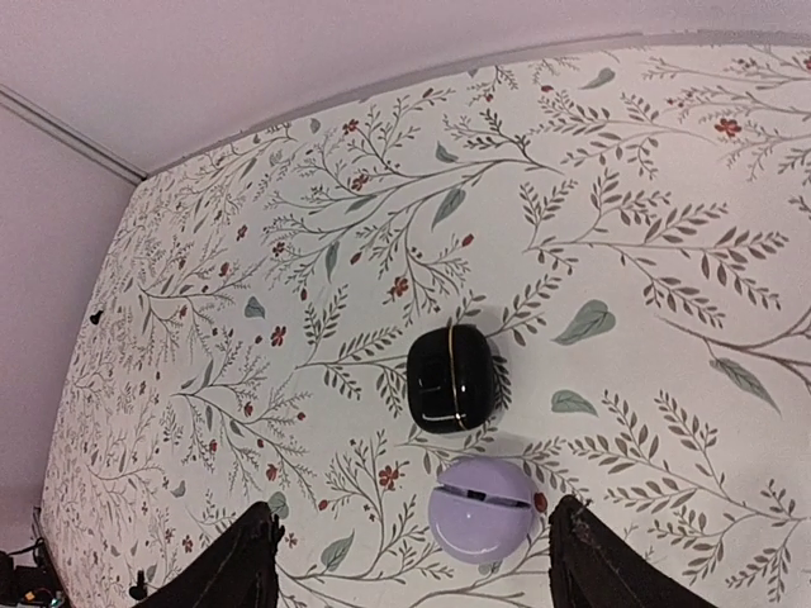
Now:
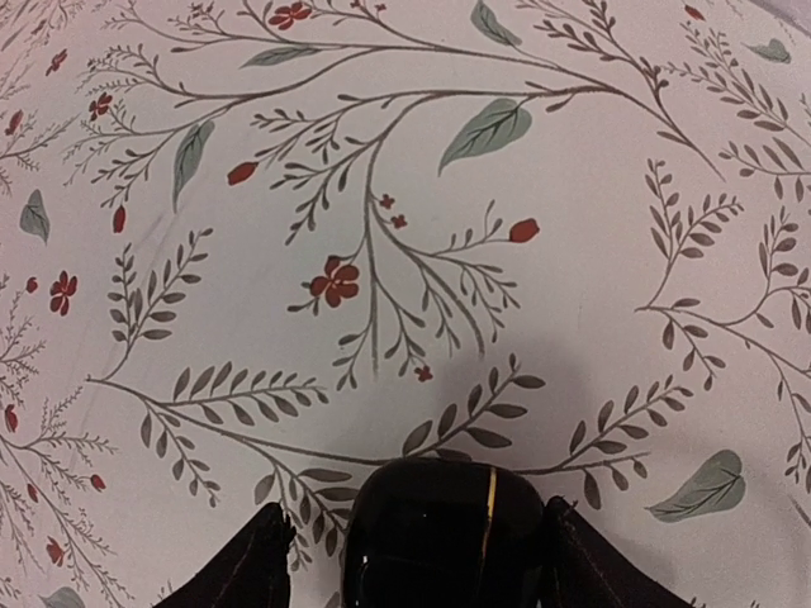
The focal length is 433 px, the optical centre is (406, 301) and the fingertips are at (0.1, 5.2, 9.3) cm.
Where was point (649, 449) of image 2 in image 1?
[543, 310]
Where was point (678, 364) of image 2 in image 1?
[549, 268]
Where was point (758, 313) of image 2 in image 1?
[595, 228]
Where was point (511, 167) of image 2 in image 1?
[460, 216]
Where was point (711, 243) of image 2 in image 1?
[559, 208]
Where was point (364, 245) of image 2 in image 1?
[408, 269]
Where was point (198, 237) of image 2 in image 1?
[342, 289]
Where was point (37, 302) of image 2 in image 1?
[263, 346]
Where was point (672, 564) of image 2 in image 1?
[576, 367]
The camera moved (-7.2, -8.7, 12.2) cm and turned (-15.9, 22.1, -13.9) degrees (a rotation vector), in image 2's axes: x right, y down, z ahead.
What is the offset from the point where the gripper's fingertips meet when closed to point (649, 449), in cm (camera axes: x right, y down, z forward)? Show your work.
Match in image 1: (543, 310)
Lens distortion: too large to triangulate
Estimated depth: about 9.5 cm
Right of the camera: about 6.3 cm
Down from the camera: about 3.8 cm
Offset = (right, down, depth) - fingertips = (6.3, 3.8, 9.5) - (0.1, 5.2, 9.3) = (6.2, -1.4, 0.2) cm
If I closed now, would that point be between the fingertips? no
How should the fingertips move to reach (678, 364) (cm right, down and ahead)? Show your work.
Match in image 1: (549, 268)
Lens distortion: too large to triangulate
Estimated depth: about 9.8 cm
Right of the camera: about 7.2 cm
Down from the camera: about 1.7 cm
Offset = (right, down, depth) - fingertips = (7.2, 1.7, 9.8) - (0.1, 5.2, 9.3) = (7.1, -3.5, 0.5) cm
If I closed now, would that point be between the fingertips? no
